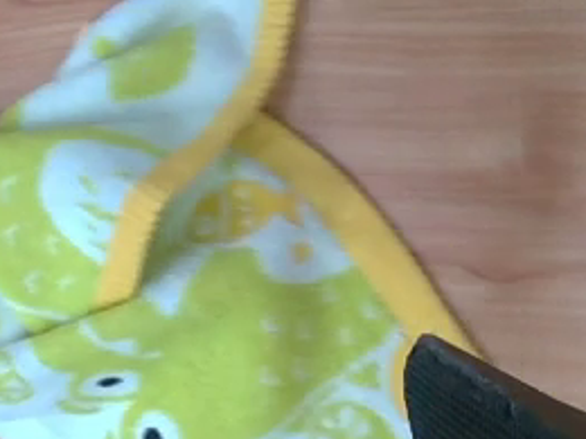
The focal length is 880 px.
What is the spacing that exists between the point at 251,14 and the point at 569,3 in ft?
0.356

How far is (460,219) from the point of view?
1.072 ft

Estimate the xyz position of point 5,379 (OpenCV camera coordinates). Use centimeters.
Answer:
(-11.1, 6.2, 32.6)

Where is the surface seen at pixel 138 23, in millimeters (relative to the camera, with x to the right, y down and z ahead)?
(-59, -75, 330)

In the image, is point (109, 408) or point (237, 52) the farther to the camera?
point (109, 408)

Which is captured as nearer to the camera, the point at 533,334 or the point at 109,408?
the point at 533,334

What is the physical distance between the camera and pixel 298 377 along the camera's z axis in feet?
1.135

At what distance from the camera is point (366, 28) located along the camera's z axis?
32.6 centimetres

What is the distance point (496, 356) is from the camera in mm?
331

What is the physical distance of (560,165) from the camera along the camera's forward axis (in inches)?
12.43

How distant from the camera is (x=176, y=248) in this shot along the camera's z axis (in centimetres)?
32.3

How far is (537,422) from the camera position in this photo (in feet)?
0.353

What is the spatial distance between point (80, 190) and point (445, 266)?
136 millimetres

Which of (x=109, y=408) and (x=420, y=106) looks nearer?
(x=420, y=106)

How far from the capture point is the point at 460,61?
0.319 m

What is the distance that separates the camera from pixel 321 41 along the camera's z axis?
33.1cm

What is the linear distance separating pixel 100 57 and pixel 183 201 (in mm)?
68

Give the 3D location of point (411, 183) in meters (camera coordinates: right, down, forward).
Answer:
(0.042, -0.013, 0.330)

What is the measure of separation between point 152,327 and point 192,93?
89 mm

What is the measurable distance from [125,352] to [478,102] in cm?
15.7
